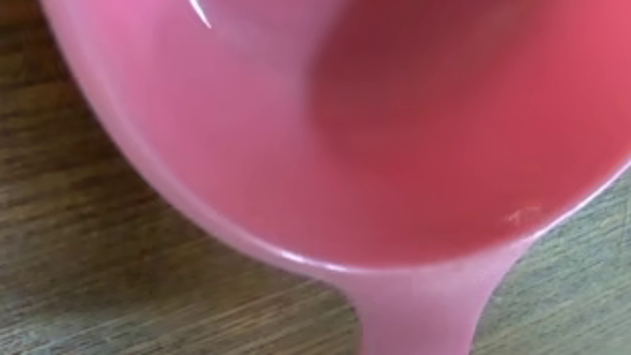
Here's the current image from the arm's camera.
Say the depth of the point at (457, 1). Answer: 8.4 cm.
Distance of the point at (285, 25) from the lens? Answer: 7.8 cm.
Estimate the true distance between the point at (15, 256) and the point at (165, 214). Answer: 1.8 cm.
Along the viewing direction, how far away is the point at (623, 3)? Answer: 7.6 cm.
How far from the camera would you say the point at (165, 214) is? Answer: 9.2 cm.
